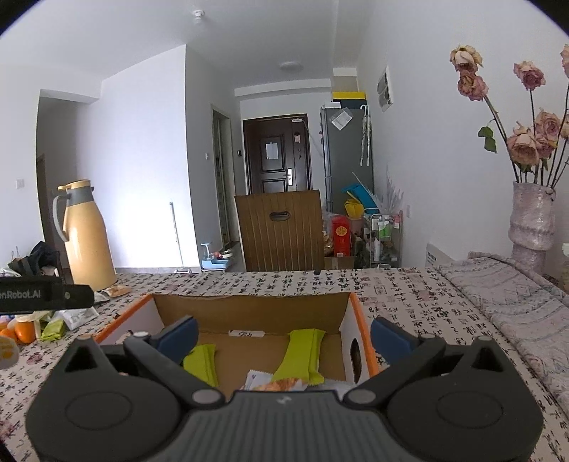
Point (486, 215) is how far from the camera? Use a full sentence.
Looking through the camera, point (486, 215) is about 78.4 centimetres away.

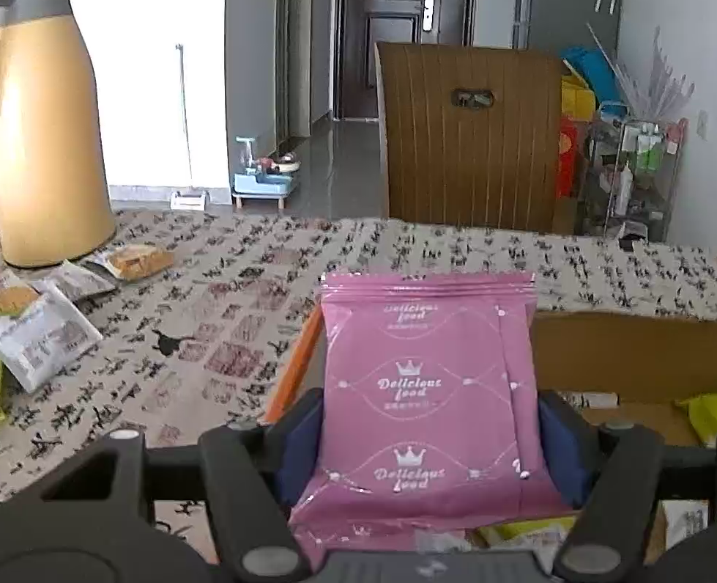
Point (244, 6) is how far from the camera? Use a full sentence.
Looking through the camera, point (244, 6) is about 258.1 centimetres away.

